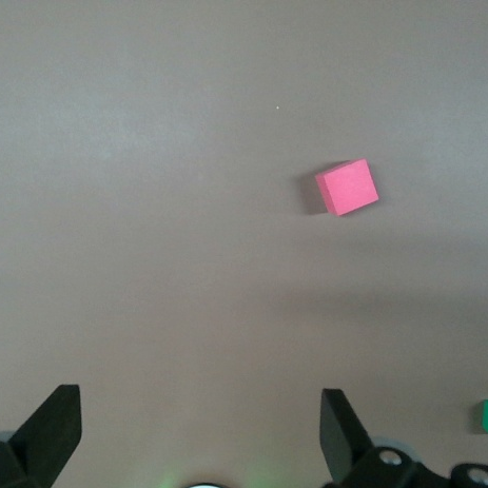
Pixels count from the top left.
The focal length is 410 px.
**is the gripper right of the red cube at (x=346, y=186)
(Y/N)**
N

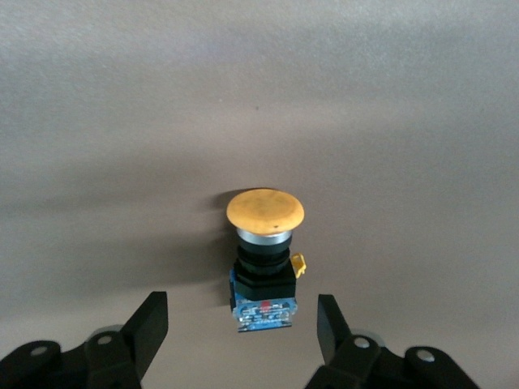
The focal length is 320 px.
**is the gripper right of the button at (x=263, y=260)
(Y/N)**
N

